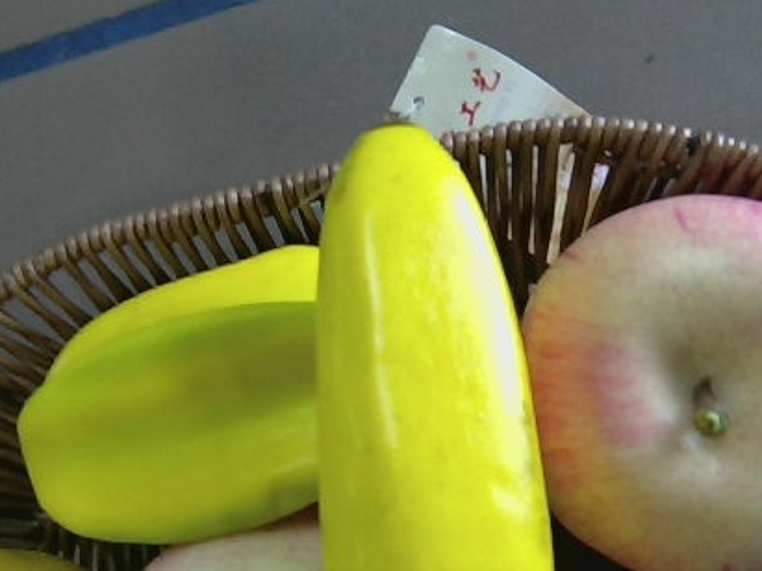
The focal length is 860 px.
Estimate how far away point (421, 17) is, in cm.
26.6
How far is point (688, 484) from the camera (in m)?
0.162
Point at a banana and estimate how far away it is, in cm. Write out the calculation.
Location: (432, 492)
Opposite edges: (319, 460), (536, 442)
Span in pixels = √((536 - 319)² + (460 - 442)²) = 218 px
Physical span ≈ 3.2 cm
Depth = focal length × physical span / span in pixels = 860 × 3.2 / 218 = 12.6 cm
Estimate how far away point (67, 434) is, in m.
0.201
